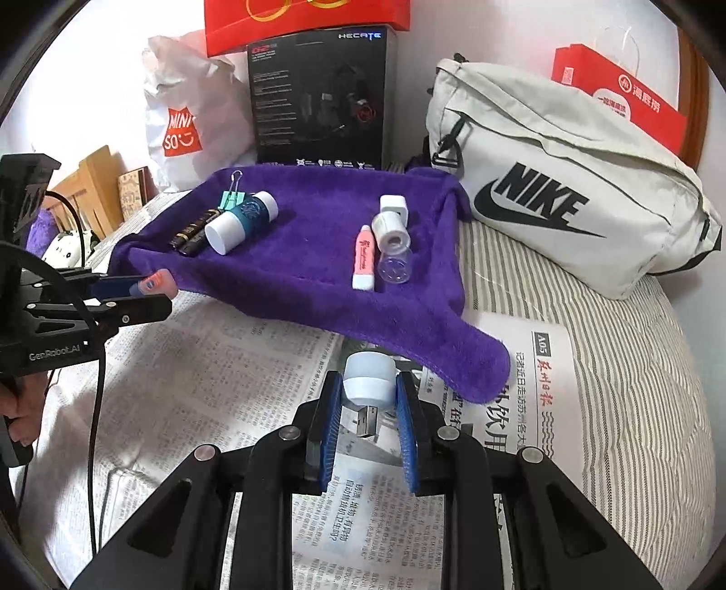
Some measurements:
Pixel (x=520, y=156) lies at roughly 21 cm from the camera.
Seen from the camera, of pixel (x=183, y=487) and pixel (x=549, y=178) the further one is pixel (x=549, y=178).
Pixel (x=444, y=435) appears at a camera distance of 8 cm.
Pixel (x=449, y=235) appears at a camera distance of 22 cm.
Pixel (x=337, y=257) sits 24 cm from the camera.
The estimated depth of pixel (x=553, y=286) from the camera is 23 cm.
The estimated distance from pixel (x=520, y=156) to pixel (x=553, y=286) is 13 cm.
